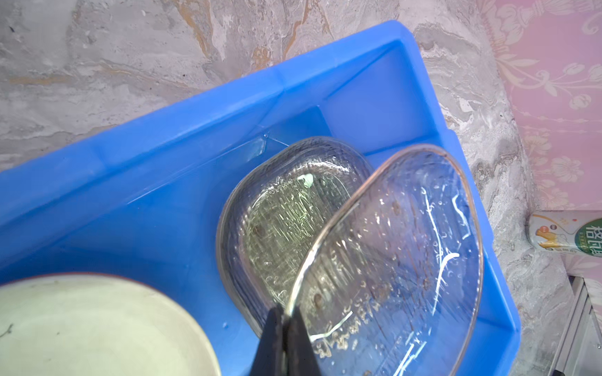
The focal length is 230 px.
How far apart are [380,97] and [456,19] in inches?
12.77

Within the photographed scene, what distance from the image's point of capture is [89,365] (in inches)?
4.51

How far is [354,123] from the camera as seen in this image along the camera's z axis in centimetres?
21.0

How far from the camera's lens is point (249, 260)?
0.167 meters

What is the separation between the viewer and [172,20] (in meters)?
0.174

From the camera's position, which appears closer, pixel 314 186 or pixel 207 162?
pixel 207 162

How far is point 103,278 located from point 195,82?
13.9cm

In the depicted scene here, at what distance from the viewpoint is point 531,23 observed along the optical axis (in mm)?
424

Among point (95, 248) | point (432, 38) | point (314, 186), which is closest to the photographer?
point (95, 248)

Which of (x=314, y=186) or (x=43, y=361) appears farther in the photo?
(x=314, y=186)

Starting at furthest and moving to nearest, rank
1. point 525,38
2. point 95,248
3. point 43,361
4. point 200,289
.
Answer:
point 525,38 > point 200,289 > point 95,248 > point 43,361

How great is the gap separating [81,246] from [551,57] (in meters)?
0.677

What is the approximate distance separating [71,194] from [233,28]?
0.183m

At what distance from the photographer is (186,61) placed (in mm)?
177

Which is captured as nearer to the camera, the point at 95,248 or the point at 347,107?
the point at 95,248

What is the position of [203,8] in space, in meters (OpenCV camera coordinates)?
(-0.080, -0.138, 0.186)

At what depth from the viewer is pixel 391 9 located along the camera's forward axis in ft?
0.997

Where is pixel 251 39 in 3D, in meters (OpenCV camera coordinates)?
(-0.044, -0.124, 0.205)

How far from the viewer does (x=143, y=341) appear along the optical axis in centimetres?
12.2

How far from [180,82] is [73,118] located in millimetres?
72

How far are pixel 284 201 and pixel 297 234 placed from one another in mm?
30

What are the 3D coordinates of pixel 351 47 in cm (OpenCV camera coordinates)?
(2.7, -7.1, 12.9)

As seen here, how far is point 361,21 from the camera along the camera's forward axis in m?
0.275
